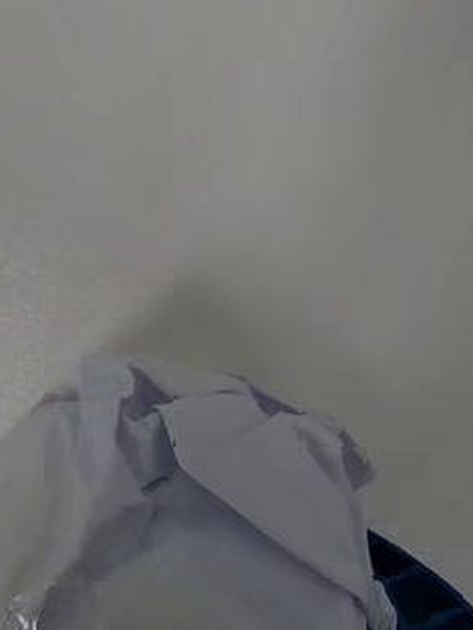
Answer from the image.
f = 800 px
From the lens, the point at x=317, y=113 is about 152 mm away.
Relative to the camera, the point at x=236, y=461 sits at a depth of 106 mm.
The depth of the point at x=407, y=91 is 154 mm.
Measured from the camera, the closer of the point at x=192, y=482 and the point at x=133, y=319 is the point at x=192, y=482.
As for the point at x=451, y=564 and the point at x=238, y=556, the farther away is the point at x=451, y=564.
